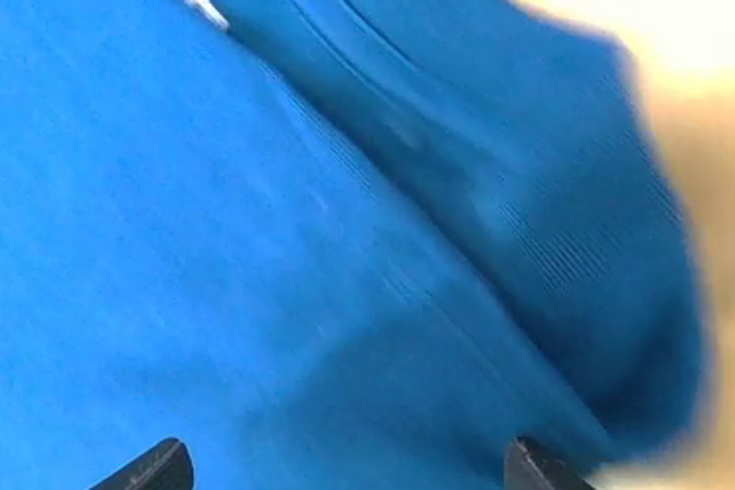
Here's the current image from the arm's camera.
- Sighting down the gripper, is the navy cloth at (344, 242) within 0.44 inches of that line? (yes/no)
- no
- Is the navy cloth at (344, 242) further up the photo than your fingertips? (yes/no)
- Yes.
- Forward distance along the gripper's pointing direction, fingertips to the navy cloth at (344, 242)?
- Approx. 1.4 inches.
